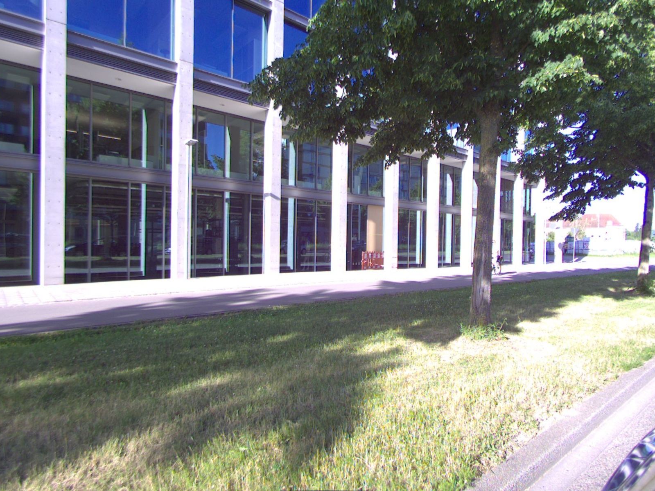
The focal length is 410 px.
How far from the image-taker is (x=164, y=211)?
50.9ft

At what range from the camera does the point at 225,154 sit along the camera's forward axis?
1925 cm

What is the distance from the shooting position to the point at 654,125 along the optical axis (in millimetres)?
10635

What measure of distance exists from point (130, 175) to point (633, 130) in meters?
15.6

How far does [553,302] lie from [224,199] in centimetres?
1441

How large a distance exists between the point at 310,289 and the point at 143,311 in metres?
5.00

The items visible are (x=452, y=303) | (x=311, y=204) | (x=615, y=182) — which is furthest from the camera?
(x=311, y=204)

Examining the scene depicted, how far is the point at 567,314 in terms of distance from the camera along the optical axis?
26.4 feet

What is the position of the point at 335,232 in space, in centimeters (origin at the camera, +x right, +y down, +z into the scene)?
(35, -60, 1892)

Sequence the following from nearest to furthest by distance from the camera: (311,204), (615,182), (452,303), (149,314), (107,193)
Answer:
(149,314), (452,303), (615,182), (107,193), (311,204)

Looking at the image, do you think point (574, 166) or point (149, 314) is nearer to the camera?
point (149, 314)

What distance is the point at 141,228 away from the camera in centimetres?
1498

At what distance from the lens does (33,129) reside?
14.1 m

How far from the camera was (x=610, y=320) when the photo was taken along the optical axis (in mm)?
7363

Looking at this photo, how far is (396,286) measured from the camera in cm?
1355

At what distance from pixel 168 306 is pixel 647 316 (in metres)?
9.67

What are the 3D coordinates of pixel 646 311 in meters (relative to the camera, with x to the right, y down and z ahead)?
(6.53, 1.31, 8.37)

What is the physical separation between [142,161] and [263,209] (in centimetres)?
549

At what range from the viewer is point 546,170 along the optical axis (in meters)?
13.8

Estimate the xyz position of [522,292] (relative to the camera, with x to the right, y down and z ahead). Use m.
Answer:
(5.76, 1.32, 12.04)

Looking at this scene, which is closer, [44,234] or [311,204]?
[44,234]

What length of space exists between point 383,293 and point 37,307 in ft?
27.1

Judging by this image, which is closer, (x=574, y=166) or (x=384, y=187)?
(x=574, y=166)
